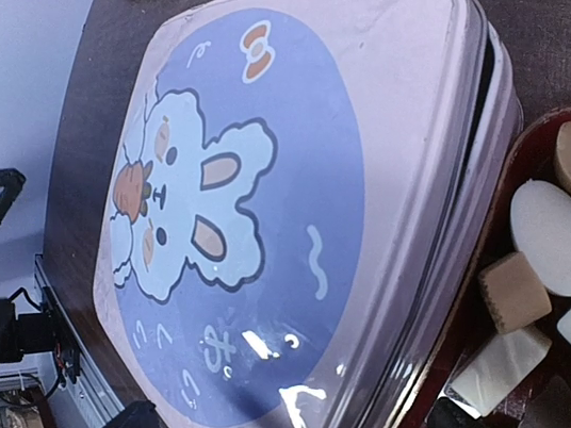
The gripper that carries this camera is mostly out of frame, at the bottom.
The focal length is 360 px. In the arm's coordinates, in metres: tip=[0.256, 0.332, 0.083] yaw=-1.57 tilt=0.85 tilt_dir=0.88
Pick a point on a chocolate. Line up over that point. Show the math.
Chocolate: pixel (552, 237)
Going straight down, the gripper lands at: (291, 423)
Gap right in the picture: about 0.065 m
Gap up in the picture: about 0.050 m
Picture right, in the arm's axes = (cos(yaw), sin(yaw)) = (cos(-1.57), sin(-1.57)) = (0.001, -1.000)
Picture up, in the arm's axes = (-sin(yaw), cos(yaw)) = (1.000, 0.001)
Move = gap right * picture right + gap up * picture up = 0.065 * (0.001, -1.000) + 0.050 * (1.000, 0.001) = (0.050, -0.065) m
Goal = tip + move = (0.256, 0.332) + (0.050, -0.065) = (0.306, 0.267) m
Length of the move = sqrt(0.050^2 + (-0.065)^2) = 0.082 m
Lined up before the move (within 0.02 m)? 0.082 >= 0.02, so no
